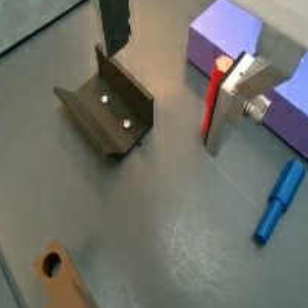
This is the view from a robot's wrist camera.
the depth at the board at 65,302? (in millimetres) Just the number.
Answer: 173
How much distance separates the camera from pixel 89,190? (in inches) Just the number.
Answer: 12.4
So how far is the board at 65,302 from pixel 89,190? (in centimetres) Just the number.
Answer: 15.0
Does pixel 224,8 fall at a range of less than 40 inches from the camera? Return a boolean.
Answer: True
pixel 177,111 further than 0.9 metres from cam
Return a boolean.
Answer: False
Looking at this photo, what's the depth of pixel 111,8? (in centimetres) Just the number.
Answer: 14.4
